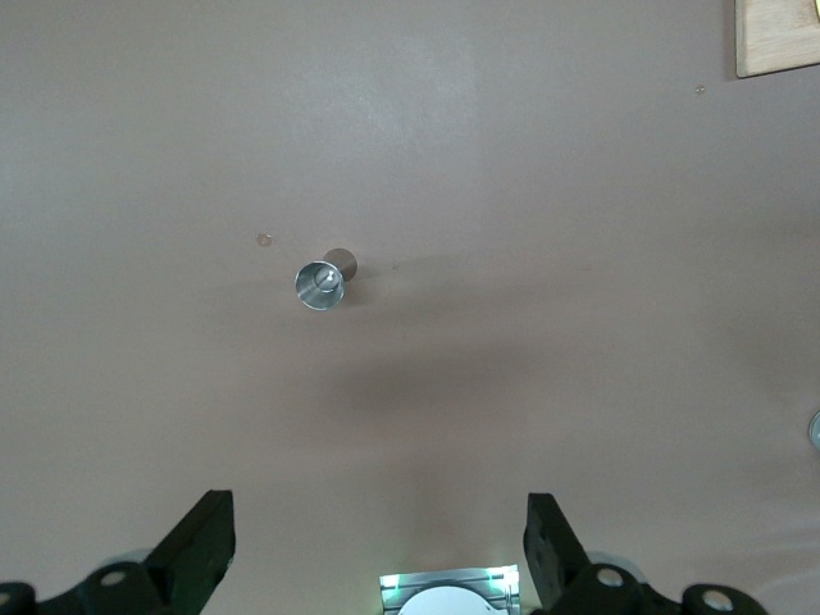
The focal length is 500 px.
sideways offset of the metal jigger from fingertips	0.080 m left.
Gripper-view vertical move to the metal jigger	Up.
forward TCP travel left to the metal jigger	0.329 m.
